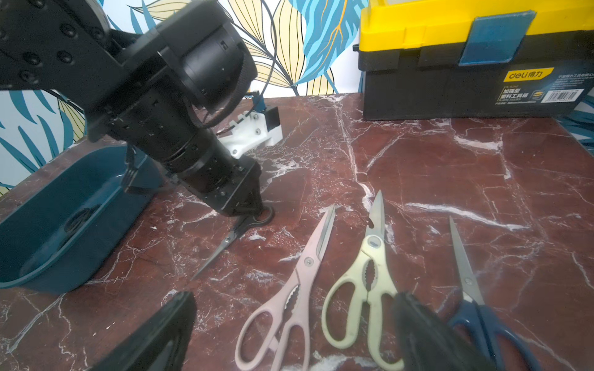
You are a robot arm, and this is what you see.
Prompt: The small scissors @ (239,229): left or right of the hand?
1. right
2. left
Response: 2. left

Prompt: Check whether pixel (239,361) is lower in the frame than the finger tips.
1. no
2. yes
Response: 2. yes

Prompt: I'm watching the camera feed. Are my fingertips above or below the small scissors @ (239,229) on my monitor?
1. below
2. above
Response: 1. below

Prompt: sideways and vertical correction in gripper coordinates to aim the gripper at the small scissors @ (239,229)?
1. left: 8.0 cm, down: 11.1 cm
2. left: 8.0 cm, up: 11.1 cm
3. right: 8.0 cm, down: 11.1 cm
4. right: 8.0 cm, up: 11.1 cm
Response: 1. left: 8.0 cm, down: 11.1 cm

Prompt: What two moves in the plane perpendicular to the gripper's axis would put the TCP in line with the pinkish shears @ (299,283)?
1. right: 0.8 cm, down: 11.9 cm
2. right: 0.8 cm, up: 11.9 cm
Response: 1. right: 0.8 cm, down: 11.9 cm

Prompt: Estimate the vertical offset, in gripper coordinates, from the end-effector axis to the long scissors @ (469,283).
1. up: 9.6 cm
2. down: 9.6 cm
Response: 2. down: 9.6 cm

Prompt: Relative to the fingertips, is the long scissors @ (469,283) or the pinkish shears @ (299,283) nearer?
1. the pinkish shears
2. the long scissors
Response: 1. the pinkish shears

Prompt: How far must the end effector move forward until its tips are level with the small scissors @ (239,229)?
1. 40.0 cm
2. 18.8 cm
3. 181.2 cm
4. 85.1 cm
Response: 2. 18.8 cm

